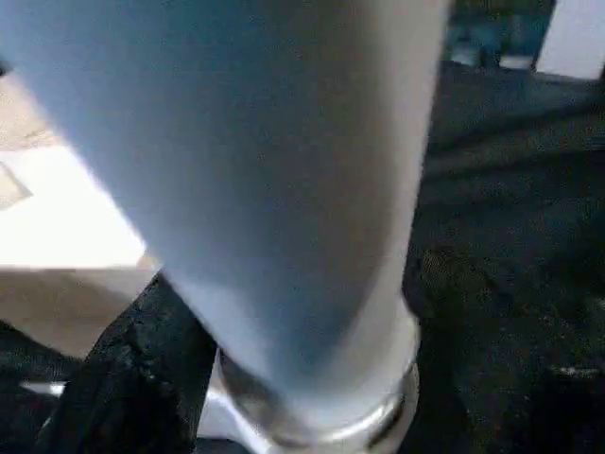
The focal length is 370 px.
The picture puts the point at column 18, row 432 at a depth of 152 mm.
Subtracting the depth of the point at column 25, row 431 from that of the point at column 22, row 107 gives 221 mm.
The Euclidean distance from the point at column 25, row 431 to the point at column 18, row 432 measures 3 mm.
